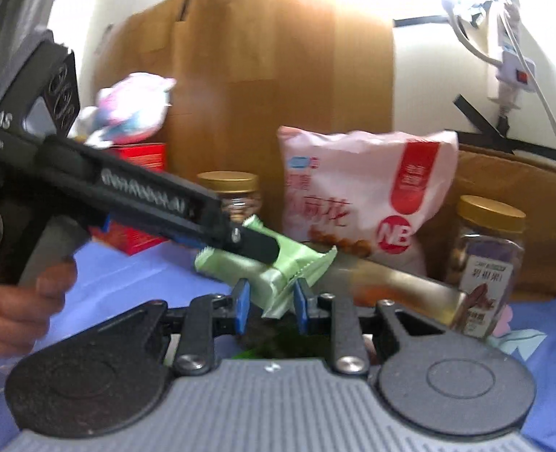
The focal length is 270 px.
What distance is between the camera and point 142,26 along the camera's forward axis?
1.466ft

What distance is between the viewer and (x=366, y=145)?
298mm

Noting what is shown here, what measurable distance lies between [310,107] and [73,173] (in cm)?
35.0

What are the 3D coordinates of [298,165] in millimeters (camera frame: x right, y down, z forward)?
(27, -79, 345)

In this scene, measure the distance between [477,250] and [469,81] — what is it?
231mm

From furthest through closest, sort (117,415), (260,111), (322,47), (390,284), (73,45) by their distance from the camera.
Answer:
1. (73,45)
2. (260,111)
3. (322,47)
4. (390,284)
5. (117,415)

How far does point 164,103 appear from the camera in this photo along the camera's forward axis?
44.1cm

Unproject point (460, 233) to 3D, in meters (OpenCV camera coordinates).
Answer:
(0.201, 0.009, 0.248)

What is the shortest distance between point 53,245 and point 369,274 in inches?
10.99

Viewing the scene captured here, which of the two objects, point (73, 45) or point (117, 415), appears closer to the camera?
point (117, 415)

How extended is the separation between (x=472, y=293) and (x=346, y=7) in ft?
1.360

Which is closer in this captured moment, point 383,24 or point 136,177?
point 136,177

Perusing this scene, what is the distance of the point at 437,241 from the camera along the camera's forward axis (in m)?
0.296

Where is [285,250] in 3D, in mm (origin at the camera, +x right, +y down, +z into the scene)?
(5, 15, 165)

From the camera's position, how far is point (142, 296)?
320 millimetres

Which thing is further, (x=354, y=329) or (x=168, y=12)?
(x=168, y=12)

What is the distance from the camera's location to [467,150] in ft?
0.927

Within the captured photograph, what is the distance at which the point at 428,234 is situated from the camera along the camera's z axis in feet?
0.975

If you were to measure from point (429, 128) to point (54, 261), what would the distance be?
1.341 ft

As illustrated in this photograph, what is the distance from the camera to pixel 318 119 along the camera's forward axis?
367 mm

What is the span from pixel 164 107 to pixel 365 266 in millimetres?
439

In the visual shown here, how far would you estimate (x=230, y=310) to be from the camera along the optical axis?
94 millimetres

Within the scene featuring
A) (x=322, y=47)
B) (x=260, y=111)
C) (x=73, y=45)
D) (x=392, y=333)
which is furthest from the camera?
(x=73, y=45)
